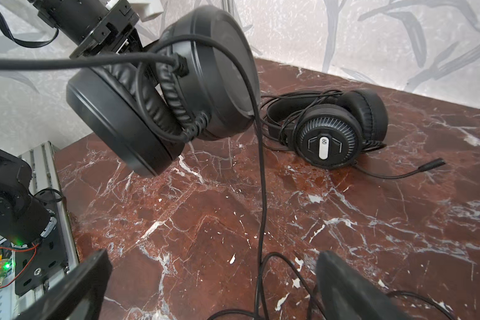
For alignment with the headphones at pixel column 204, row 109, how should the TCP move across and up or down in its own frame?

The gripper should go 0.2 cm left and 3.4 cm up.

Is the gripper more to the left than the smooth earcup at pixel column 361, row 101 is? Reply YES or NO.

YES

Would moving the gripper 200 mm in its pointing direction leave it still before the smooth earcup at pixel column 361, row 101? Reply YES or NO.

YES

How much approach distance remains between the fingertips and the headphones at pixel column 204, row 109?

Around 9.3 cm forward.

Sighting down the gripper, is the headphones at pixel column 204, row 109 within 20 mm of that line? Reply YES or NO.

NO

